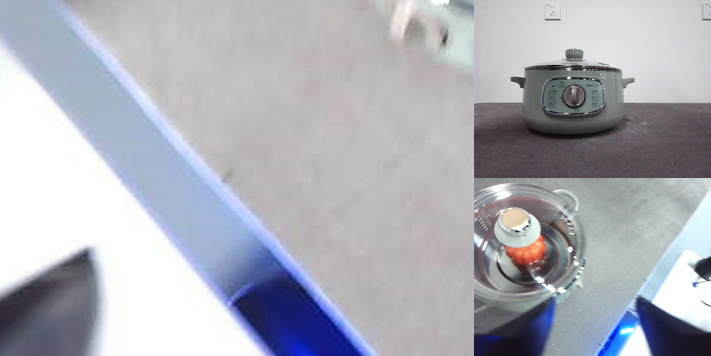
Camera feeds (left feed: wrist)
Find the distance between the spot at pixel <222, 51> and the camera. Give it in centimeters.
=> Depth: 53.2 cm.
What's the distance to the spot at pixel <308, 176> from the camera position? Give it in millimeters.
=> It's about 488 mm away.
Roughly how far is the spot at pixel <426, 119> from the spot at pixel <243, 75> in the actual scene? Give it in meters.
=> I get 0.124 m.
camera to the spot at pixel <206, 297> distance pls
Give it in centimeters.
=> Its depth is about 48.3 cm.
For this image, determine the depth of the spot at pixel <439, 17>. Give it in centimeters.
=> About 37.7 cm.
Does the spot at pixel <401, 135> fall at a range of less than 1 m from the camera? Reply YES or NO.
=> YES
